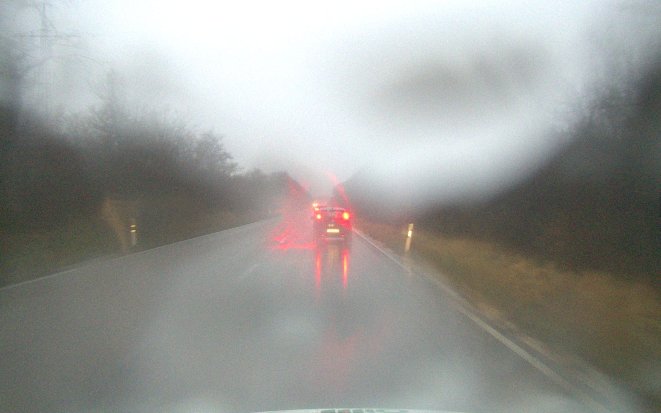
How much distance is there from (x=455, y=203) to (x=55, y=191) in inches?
749

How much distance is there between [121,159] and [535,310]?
1008 inches

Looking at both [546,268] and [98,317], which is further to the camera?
[546,268]

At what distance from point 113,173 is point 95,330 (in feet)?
71.8

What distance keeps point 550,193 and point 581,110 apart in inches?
184

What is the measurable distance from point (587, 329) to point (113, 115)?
91.5 feet

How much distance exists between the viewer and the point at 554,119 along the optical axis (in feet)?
60.4

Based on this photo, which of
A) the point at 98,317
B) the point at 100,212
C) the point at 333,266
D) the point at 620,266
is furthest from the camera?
the point at 100,212

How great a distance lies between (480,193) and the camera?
26.5 metres

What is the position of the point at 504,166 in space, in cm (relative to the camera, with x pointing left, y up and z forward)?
(-674, 139, 2219)

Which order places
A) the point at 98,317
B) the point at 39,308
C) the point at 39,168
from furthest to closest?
the point at 39,168 → the point at 39,308 → the point at 98,317

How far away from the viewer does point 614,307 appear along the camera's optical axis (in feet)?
30.1

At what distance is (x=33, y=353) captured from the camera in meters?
5.69

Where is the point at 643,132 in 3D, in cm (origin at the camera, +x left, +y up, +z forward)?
(-811, 178, 1467)

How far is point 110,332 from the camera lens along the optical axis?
21.7 ft

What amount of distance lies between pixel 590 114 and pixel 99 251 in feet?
49.9

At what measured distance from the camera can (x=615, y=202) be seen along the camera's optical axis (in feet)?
48.5

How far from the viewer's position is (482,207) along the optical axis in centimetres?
2507

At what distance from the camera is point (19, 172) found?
18.1 metres

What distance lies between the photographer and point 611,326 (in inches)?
259

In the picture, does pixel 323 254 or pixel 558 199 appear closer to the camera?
pixel 558 199

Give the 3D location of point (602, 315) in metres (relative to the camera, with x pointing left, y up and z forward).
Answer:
(-3.65, -1.47, 7.61)

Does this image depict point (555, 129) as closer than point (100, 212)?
Yes
